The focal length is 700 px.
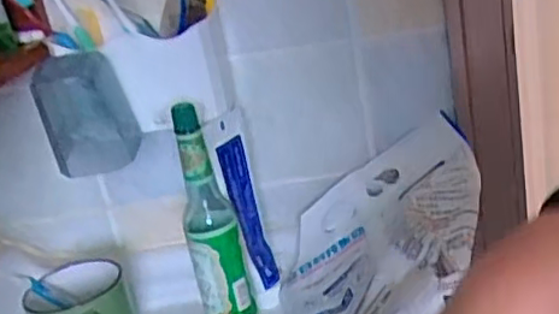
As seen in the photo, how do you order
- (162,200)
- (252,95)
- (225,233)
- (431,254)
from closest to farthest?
1. (431,254)
2. (225,233)
3. (252,95)
4. (162,200)

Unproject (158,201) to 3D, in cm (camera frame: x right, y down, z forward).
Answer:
(-13.0, 4.9, 81.8)

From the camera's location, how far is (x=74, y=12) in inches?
28.06

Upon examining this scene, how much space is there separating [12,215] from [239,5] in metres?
0.341

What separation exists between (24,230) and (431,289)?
0.486 m

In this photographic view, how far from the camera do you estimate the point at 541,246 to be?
1.056 ft

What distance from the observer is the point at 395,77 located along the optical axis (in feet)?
2.389

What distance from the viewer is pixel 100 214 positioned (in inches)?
32.49

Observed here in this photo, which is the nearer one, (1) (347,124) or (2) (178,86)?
(2) (178,86)

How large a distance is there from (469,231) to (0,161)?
1.612 feet

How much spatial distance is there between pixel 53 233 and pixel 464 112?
2.172 ft

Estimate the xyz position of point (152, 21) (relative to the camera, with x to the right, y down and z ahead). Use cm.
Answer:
(-12.2, -13.5, 72.2)

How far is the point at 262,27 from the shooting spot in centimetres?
72.2

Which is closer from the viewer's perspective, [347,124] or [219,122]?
[219,122]

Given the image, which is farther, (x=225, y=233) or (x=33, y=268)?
(x=33, y=268)

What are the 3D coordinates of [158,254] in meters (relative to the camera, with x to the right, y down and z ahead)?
(-0.133, 0.111, 0.841)

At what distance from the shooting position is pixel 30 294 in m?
0.697

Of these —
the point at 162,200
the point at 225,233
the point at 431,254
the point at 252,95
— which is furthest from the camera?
the point at 162,200

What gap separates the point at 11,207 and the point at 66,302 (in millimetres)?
158

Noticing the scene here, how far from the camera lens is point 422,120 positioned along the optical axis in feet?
2.447

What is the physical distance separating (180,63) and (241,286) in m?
0.218

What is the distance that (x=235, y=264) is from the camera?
67.6cm

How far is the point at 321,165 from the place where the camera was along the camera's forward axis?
2.586 ft
